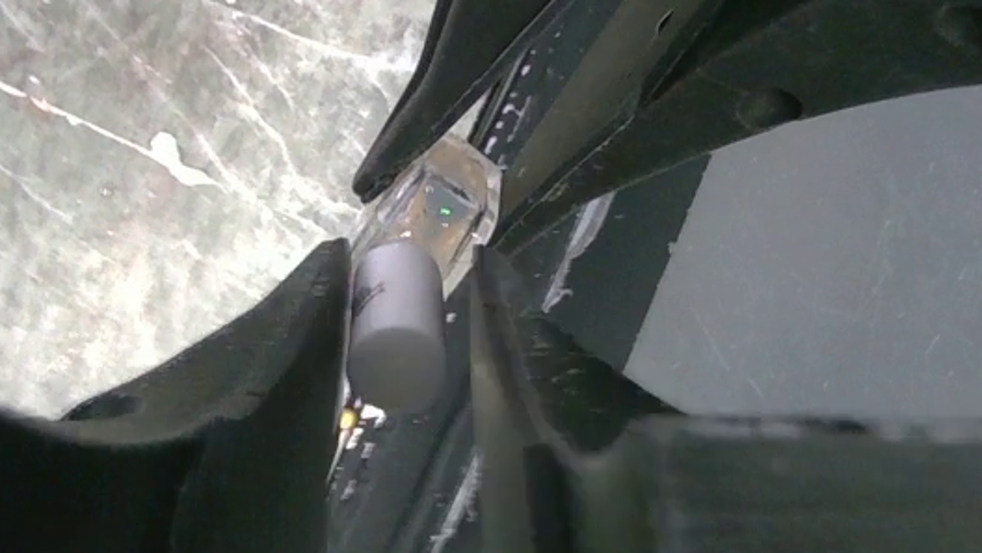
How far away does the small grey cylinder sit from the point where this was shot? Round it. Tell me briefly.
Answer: Around 12 cm.
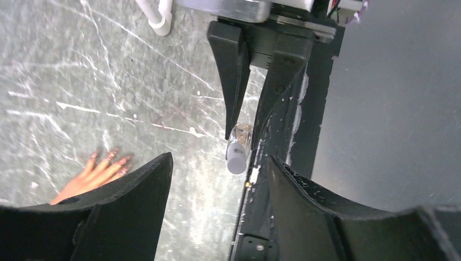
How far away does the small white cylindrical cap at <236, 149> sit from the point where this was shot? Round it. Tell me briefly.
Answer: Around 21 cm.
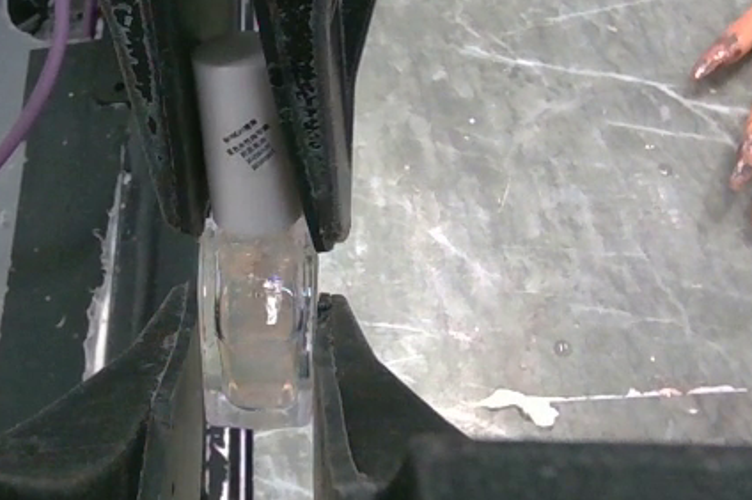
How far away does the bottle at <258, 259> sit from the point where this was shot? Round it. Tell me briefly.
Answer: Around 12 cm.
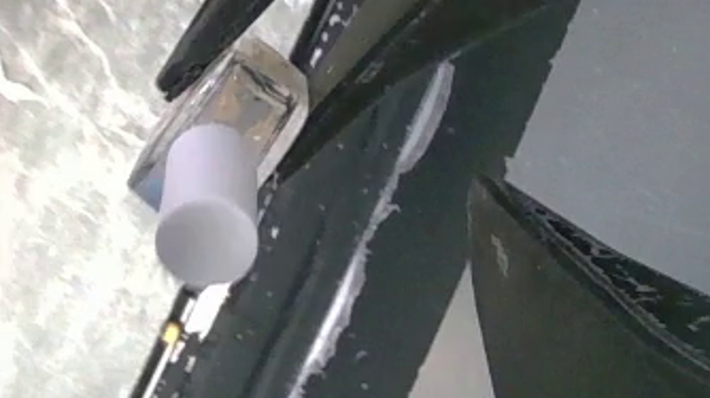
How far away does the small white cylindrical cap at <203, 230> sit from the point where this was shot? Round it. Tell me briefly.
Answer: Around 14 cm.
